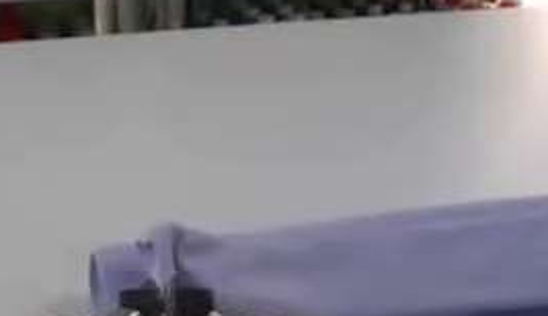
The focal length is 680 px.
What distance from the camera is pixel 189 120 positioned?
0.45 meters

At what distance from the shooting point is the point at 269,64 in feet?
1.81

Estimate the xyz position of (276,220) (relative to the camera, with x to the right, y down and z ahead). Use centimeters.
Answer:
(-0.1, 3.2, 36.0)

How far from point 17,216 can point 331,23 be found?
40.2 centimetres

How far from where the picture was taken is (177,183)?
1.247 ft

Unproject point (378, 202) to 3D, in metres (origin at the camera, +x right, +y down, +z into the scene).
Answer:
(0.054, 0.023, 0.389)

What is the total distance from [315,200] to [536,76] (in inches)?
11.28

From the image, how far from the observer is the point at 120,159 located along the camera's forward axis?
395 mm

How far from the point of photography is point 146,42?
0.57m

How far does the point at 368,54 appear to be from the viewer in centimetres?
59.3

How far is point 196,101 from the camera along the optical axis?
1.561 feet

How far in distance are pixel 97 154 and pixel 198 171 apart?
62 mm

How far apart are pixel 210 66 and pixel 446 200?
0.712 ft

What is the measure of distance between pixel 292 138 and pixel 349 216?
0.289ft

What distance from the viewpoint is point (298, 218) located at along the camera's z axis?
1.195 feet

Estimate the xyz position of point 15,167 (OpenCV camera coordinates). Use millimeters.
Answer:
(-149, 6, 373)

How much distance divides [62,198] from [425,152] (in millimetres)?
226

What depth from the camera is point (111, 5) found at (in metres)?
1.26
